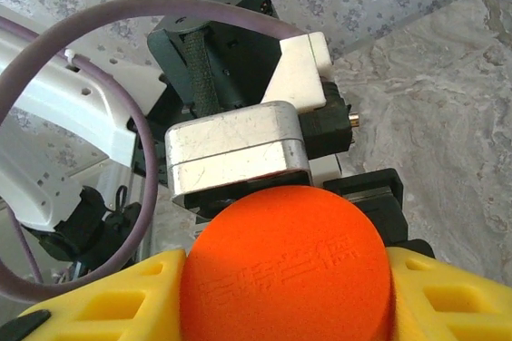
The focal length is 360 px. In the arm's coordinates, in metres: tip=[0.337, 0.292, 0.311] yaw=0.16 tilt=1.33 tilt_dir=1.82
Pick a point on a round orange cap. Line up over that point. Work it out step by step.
Round orange cap: pixel (284, 272)
Going straight down, the gripper lands at: (284, 269)
Error right in the picture ≈ 0.005 m
Error up in the picture ≈ -0.009 m
Picture right, in the arm's axes = (cos(yaw), sin(yaw)) = (cos(0.16), sin(0.16)) = (0.987, 0.159)
Picture up, in the arm's axes = (-sin(yaw), cos(yaw)) = (-0.159, 0.987)
Move = error right × picture right + error up × picture up = 0.005 × (0.987, 0.159) + (-0.009) × (-0.159, 0.987) = (0.006, -0.008) m
Target = tip + move = (0.337, 0.292) + (0.006, -0.008) = (0.343, 0.284) m
Length of the move = √(0.006² + (-0.008)²) = 0.010 m
Already lined up (within 0.02 m)? 0.010 < 0.02, so yes
